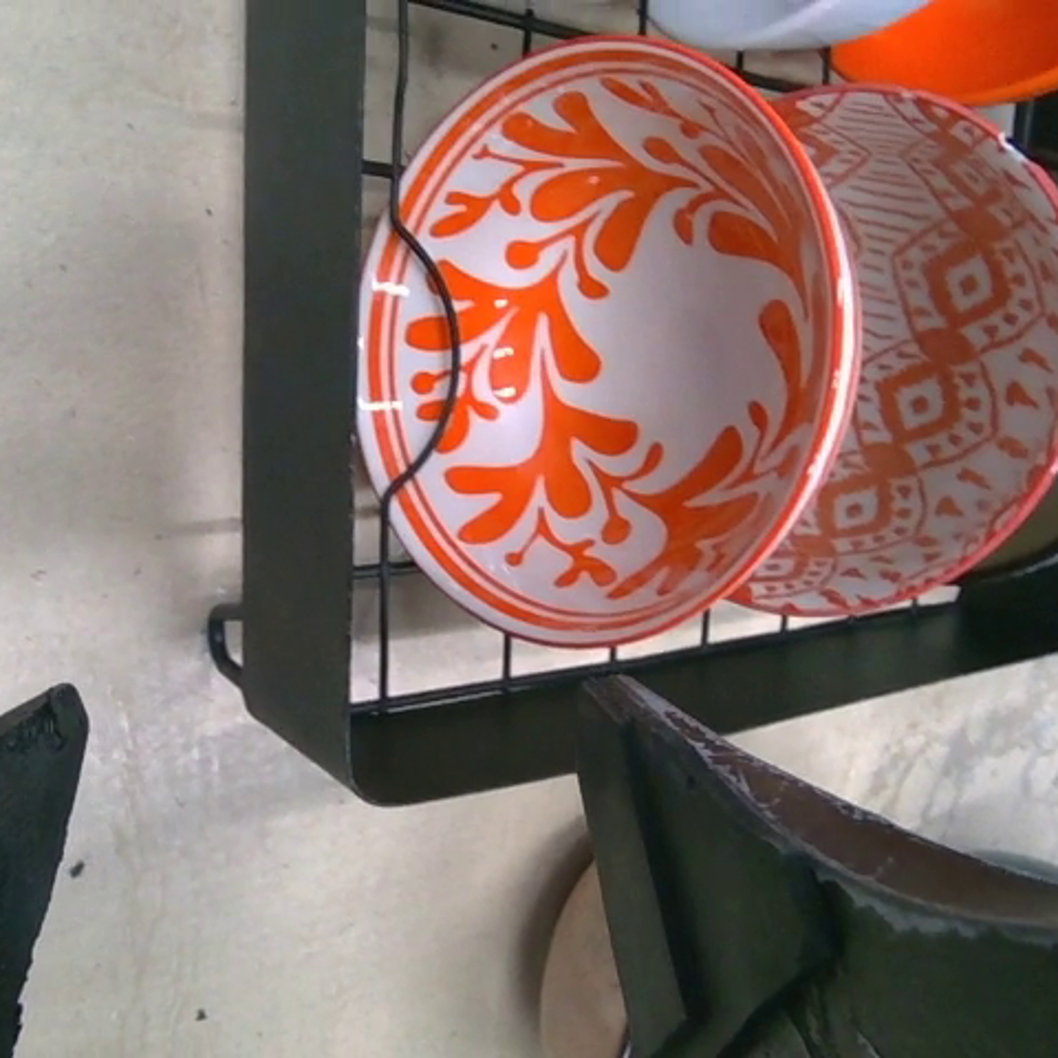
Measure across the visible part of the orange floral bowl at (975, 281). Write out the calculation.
Real size: about 10.2 cm
Opposite edges: (906, 597), (946, 103)
Apparent size = sqrt((946 - 906)^2 + (597 - 103)^2) = 496 px
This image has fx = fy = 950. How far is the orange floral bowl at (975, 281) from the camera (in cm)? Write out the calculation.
Depth = focal length * real size / apparent size = 950 * 10.2 / 496 = 19.5 cm
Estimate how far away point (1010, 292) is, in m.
0.193
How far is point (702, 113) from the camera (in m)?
0.177
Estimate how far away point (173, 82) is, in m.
0.205
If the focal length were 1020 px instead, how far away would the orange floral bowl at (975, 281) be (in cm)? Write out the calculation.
Depth = focal length * real size / apparent size = 1020 * 10.2 / 496 = 21.0 cm
